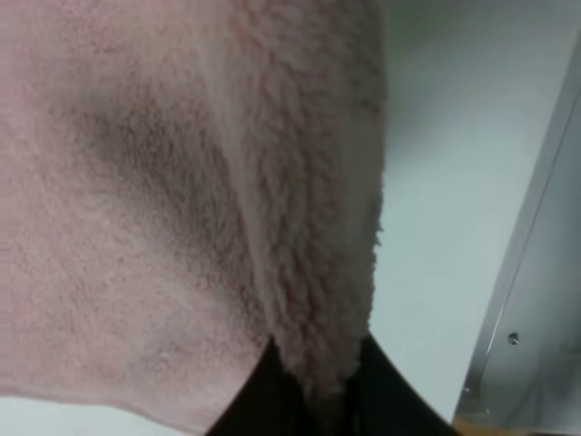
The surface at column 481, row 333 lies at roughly 25.3 centimeters from the camera.
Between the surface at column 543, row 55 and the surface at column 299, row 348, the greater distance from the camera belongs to the surface at column 543, row 55.
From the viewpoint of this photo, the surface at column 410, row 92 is 21.1 centimeters away.
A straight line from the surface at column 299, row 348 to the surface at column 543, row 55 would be 17.5 centimeters long.
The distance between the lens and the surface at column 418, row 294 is 23.9 centimeters.
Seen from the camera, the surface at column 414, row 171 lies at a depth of 22.1 centimeters.
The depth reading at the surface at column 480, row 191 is 22.8 centimeters.
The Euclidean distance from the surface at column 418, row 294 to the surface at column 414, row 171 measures 5.5 centimeters.
